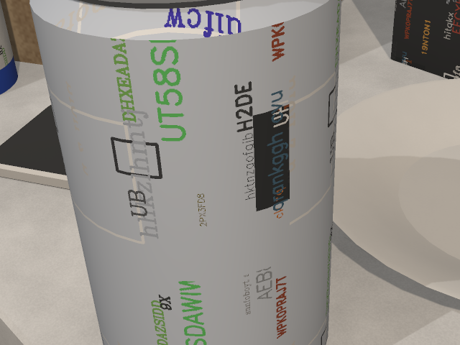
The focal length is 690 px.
- Estimate the real-world distance between the spot at x=187, y=167 and the spot at x=363, y=221. [inches]
- approx. 5.2 inches
- How far are the spot at x=198, y=105 and the spot at x=111, y=94 from each other? [inches]
- approx. 0.8 inches
- What's the range from the camera to the spot at x=427, y=305? [inches]
- approx. 10.2 inches
- Quick one: depth of the spot at x=111, y=94? [inches]
- approx. 6.2 inches
- Along the viewing direction, how far away is the spot at x=198, y=105? [inches]
- approx. 6.1 inches
